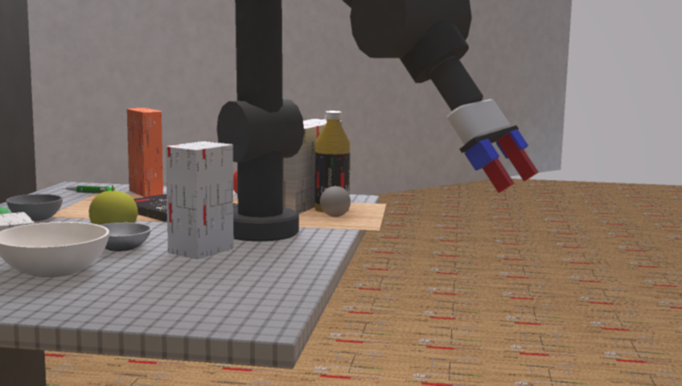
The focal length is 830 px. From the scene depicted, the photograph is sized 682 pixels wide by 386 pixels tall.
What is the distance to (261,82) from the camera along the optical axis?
4.328 feet

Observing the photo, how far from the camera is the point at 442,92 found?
97.5 cm

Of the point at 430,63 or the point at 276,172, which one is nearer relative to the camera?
the point at 430,63

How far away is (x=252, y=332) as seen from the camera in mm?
927

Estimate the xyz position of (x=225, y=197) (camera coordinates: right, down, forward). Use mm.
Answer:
(-175, 7, 1265)

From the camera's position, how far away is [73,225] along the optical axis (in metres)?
1.217

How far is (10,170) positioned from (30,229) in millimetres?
635

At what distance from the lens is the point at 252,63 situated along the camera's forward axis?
4.313 feet

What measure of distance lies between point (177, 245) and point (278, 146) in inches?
9.14

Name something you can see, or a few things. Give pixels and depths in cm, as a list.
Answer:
- bowl [52,256]: 108.1 cm
- ball [335,201]: 150.5 cm
- bottle [331,158]: 155.0 cm
- box [145,151]: 167.5 cm

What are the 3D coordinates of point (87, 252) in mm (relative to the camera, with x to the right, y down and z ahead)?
(-338, 79, 1109)

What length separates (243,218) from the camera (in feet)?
4.420

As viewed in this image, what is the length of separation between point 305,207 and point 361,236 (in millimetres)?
154

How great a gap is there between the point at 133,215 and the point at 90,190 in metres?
0.404

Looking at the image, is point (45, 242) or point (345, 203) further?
point (345, 203)

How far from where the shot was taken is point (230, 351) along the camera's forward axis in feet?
2.974

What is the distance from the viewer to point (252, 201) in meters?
1.352

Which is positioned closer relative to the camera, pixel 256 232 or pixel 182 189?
pixel 182 189
